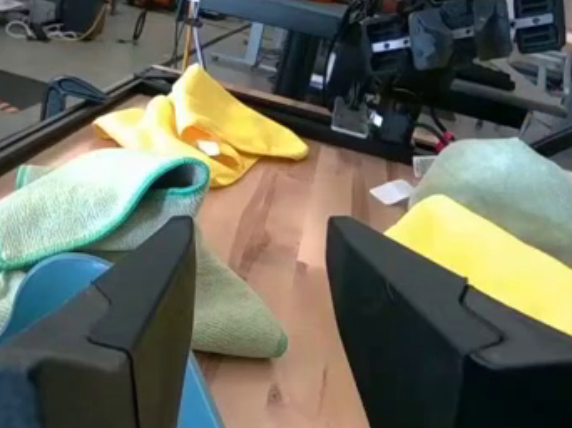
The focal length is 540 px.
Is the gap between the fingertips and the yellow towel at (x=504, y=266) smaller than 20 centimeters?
no
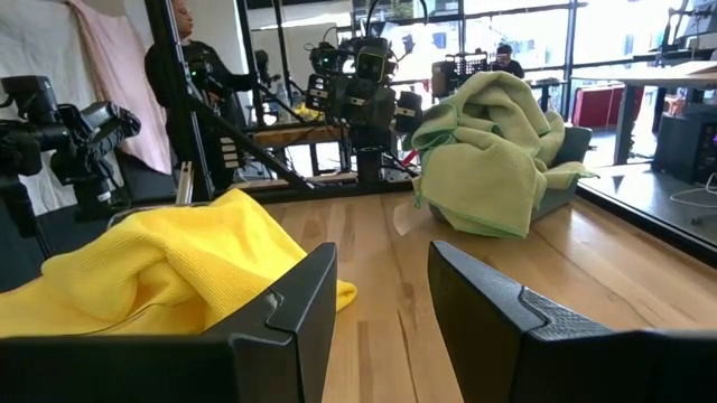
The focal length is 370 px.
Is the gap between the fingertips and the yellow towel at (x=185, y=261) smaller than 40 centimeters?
yes
